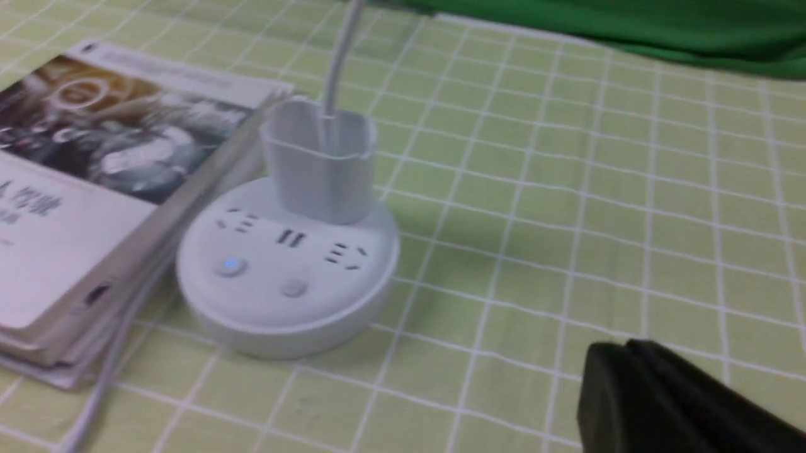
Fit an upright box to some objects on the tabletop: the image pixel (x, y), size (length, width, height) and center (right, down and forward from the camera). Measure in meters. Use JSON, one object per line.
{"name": "white round power strip", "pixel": [262, 279], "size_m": [0.128, 0.110, 0.033], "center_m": [-0.071, 0.028, 0.354]}

